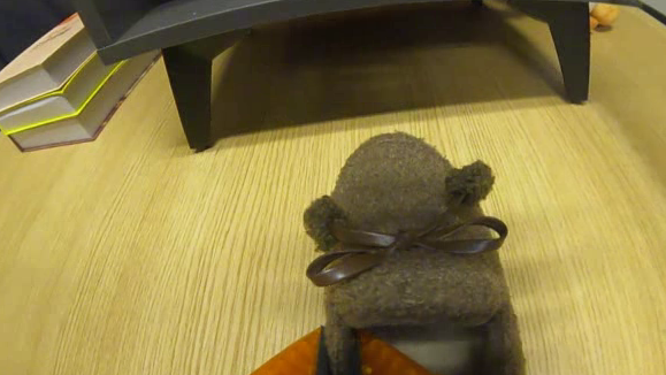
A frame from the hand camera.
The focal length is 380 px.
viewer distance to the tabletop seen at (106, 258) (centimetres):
22.6
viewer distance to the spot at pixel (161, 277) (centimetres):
20.7
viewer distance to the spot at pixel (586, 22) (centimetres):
21.2
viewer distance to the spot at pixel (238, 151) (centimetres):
27.7
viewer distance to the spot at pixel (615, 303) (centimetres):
14.9
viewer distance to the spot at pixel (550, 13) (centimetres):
22.3
